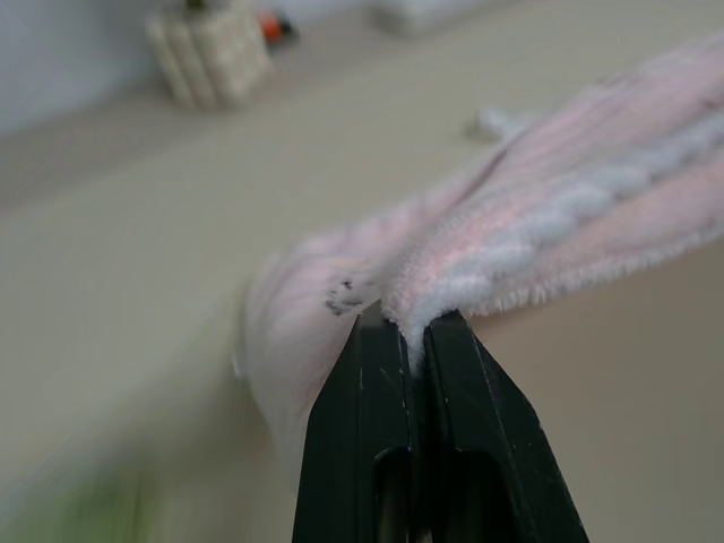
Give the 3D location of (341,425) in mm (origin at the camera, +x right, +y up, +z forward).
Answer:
(-3, -21, 62)

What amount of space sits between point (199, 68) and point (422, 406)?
0.45 m

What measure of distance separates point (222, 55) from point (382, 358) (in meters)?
0.43

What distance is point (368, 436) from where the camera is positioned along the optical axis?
6.0cm

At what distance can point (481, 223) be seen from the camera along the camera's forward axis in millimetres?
90

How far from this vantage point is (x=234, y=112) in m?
0.38

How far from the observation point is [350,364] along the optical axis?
0.07 metres

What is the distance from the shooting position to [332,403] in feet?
0.22

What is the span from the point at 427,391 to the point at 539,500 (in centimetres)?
2.3

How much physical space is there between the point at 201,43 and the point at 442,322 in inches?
17.16

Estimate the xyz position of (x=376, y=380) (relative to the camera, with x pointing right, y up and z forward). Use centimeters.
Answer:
(0.2, -1.6, 6.8)

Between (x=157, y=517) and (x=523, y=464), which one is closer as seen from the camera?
(x=523, y=464)

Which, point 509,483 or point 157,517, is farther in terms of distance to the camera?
point 157,517

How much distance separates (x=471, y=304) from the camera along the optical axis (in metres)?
0.09

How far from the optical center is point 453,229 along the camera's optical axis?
89 millimetres

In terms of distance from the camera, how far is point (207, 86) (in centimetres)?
42.6

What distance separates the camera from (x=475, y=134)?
28.8 cm

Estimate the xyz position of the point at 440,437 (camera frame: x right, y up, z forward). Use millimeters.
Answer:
(11, -23, 63)

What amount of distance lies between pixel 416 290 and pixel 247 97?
369mm
